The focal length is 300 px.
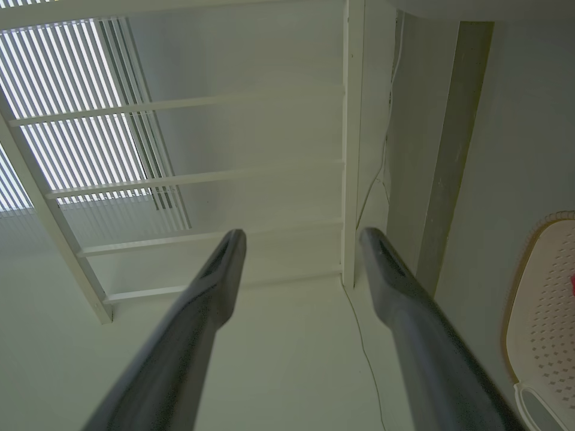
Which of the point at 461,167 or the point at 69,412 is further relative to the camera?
the point at 69,412

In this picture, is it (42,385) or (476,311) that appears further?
(42,385)

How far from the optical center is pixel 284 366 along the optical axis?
37.65 inches

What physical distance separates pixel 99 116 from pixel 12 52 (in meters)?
0.225

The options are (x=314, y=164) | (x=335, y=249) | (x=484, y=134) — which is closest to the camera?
(x=484, y=134)

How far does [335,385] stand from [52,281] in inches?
42.84

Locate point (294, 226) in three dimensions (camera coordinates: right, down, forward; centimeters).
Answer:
(2.3, 3.3, 88.9)

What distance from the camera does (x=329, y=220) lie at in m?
0.895

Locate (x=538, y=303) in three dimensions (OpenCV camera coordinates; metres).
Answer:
(0.347, 0.122, 0.388)

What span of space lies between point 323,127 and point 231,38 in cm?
37.8

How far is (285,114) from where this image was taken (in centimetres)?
94.0

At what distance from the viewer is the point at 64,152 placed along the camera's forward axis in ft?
2.635

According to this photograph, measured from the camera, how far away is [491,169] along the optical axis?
1.918 ft

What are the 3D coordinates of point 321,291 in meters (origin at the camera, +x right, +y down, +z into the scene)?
(0.122, 0.263, 1.020)

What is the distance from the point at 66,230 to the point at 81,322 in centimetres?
38.8

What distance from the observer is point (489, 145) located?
1.913 ft

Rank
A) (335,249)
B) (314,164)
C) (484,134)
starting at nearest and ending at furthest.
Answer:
(484,134)
(314,164)
(335,249)

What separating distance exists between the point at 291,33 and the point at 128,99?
48.4cm

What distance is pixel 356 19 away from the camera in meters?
0.626

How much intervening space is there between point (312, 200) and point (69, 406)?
107.3cm

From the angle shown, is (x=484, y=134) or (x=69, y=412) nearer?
(x=484, y=134)

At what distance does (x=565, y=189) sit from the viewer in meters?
0.428

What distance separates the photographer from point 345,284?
3.314 ft
